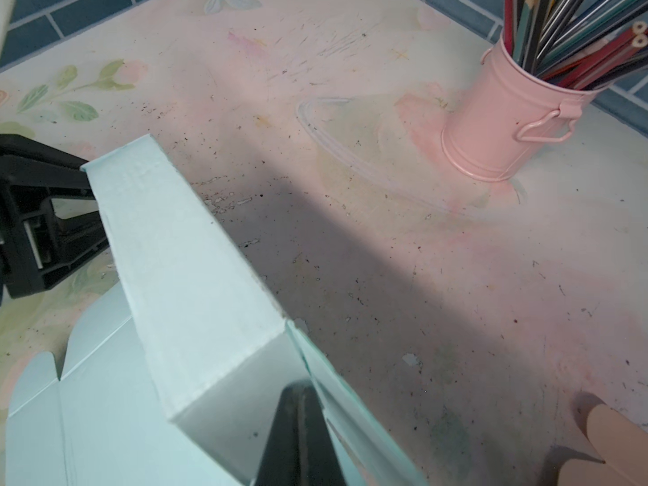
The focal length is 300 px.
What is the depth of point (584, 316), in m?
0.28
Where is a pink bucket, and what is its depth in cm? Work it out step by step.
Pixel: (511, 115)
Edge pixels: (482, 180), (537, 79)
Span in the image = sqrt((537 - 482)**2 + (180 - 79)**2) = 115 px
True span ~ 11.2 cm
Distance = focal length * true span / span in the image = 300 * 11.2 / 115 = 29.2 cm
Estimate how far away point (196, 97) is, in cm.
38.5
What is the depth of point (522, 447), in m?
0.24
